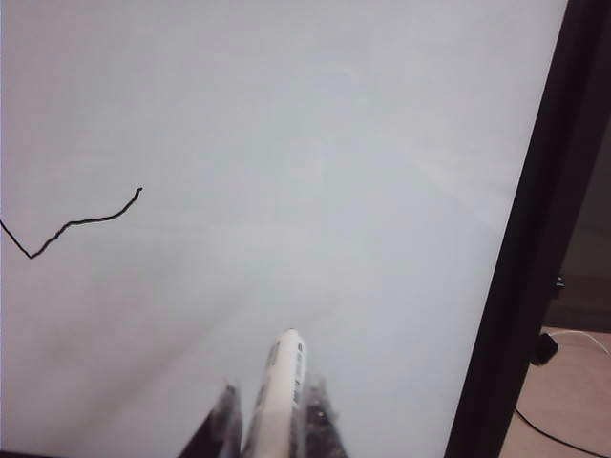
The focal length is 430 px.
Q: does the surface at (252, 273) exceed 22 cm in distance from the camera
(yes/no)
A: Yes
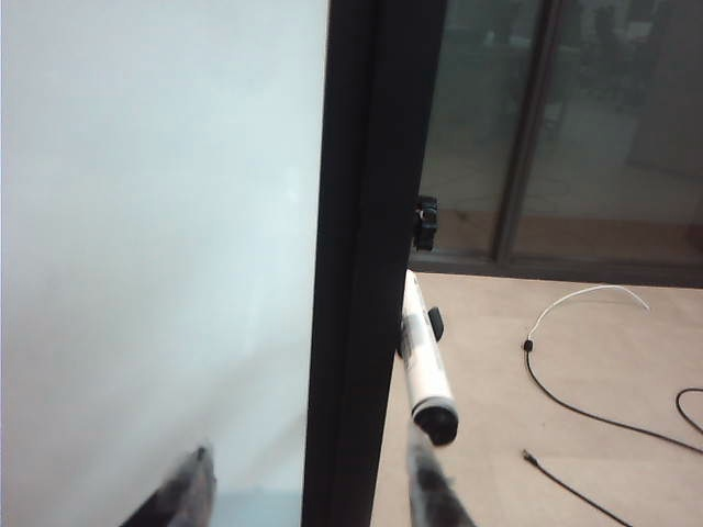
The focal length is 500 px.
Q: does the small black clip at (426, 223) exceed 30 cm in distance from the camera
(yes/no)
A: No
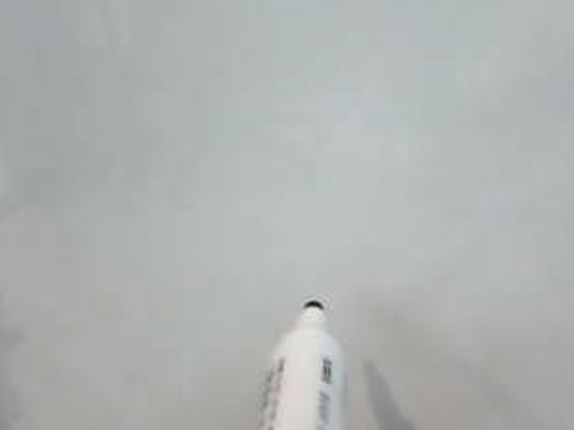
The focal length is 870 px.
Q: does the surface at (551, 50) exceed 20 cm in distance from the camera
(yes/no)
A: No
